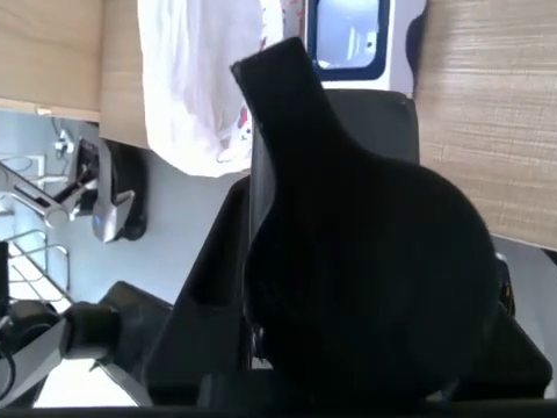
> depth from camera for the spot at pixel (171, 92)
Close to 49.6 cm.
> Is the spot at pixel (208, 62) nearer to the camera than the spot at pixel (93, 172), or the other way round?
The spot at pixel (208, 62), by the look of it.
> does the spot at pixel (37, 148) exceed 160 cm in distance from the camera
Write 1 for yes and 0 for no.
1
